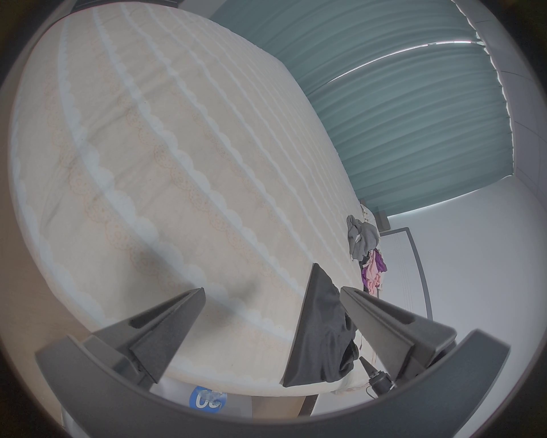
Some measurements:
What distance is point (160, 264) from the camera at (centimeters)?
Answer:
The depth of point (160, 264) is 9.9 cm.
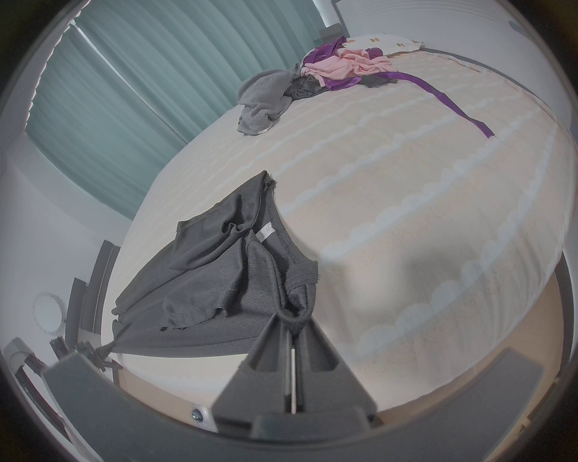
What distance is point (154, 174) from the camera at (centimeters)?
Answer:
The depth of point (154, 174) is 140.8 cm.
